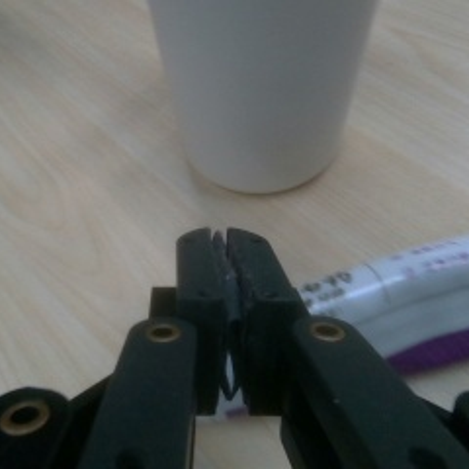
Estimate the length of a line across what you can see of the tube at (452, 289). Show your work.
Physical size ≈ 2.6 cm
Opposite edges: (444, 240), (460, 331)
Size in the image = √((460 − 444)² + (331 − 240)²) = 92 px
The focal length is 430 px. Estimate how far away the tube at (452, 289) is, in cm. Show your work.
Depth = focal length × physical size / size in the image = 430 × 2.6 / 92 = 12.2 cm
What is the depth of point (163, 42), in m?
0.138
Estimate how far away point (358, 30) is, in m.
0.124
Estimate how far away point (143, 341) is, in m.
0.068
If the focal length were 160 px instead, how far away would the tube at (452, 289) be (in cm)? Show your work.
Depth = focal length × physical size / size in the image = 160 × 2.6 / 92 = 4.5 cm
